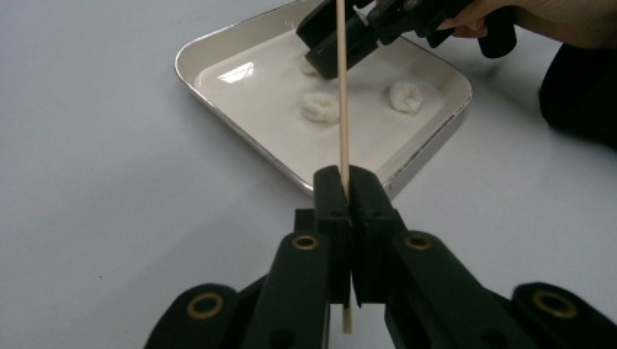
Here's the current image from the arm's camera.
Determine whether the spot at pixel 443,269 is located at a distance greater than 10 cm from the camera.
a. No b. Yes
a
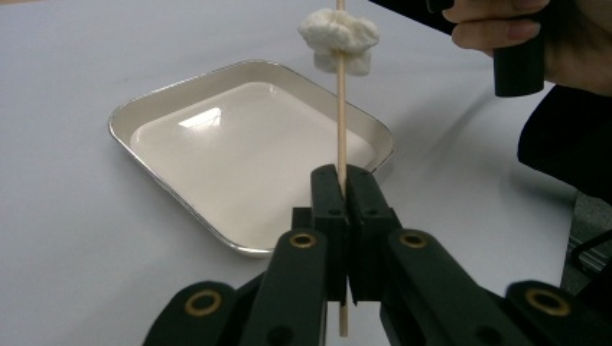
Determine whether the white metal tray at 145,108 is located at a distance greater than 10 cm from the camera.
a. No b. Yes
b
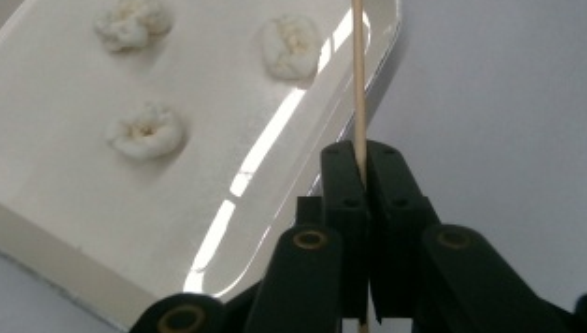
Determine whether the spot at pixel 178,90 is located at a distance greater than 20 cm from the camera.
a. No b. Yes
a
